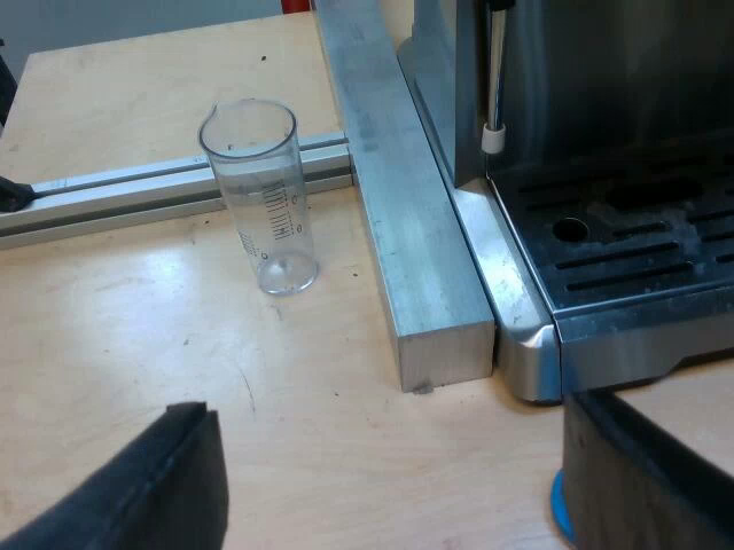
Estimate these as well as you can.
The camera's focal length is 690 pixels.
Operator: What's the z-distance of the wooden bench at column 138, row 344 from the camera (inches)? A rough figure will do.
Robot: Maybe 17 inches.
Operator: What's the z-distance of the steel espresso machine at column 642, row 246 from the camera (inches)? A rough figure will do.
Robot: Maybe 15 inches.
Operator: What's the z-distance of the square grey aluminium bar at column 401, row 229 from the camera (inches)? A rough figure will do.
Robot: Maybe 16 inches.
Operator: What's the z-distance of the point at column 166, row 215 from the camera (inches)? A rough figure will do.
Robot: Maybe 20 inches.
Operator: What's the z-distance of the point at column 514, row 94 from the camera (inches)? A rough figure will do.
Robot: Maybe 15 inches.
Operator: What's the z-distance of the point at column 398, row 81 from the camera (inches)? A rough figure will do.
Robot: Maybe 20 inches.
